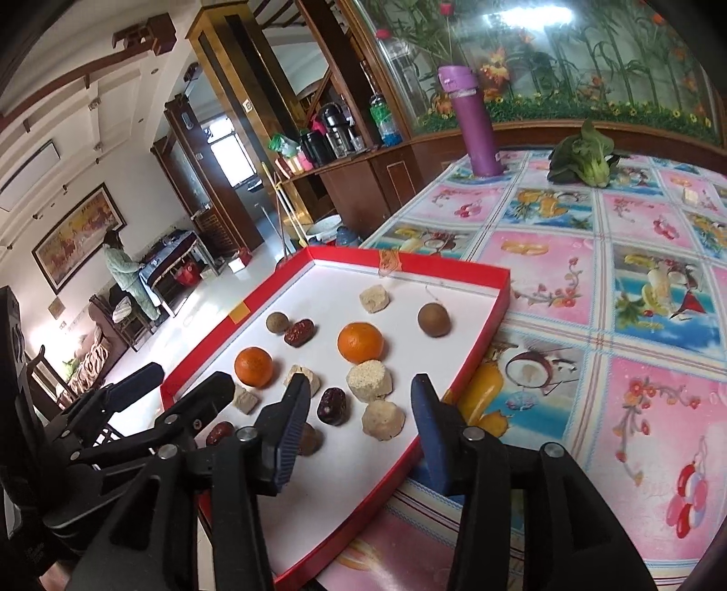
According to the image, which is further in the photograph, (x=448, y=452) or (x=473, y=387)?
(x=473, y=387)

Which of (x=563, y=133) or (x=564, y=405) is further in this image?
(x=563, y=133)

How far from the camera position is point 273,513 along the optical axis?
135 millimetres

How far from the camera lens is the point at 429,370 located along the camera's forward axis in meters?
0.184

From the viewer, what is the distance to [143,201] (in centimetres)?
336.9

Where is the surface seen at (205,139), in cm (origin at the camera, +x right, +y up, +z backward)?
(-198.0, 215.0, -271.0)

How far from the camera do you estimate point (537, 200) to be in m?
0.318

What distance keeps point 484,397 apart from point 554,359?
0.058 meters

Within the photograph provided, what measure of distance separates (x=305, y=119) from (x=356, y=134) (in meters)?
0.607

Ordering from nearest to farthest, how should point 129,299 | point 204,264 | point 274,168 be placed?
point 274,168 < point 129,299 < point 204,264

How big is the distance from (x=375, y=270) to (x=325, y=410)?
0.568ft

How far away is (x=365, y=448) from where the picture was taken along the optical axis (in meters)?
0.155

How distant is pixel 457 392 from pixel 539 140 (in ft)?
4.169

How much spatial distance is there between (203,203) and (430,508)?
4.641m

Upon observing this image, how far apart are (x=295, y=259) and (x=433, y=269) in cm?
18.7

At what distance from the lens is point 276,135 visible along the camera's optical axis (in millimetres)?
1626

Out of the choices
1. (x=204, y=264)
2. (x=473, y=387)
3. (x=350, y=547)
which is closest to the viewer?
(x=350, y=547)

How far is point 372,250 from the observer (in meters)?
0.286

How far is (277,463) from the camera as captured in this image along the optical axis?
0.065 meters

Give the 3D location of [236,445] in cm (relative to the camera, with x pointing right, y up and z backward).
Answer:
(-3.5, -3.9, -6.7)

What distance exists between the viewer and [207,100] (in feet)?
10.744

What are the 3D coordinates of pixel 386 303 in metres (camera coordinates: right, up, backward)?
(0.024, 0.004, -0.251)

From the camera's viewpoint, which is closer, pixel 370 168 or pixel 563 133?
pixel 563 133
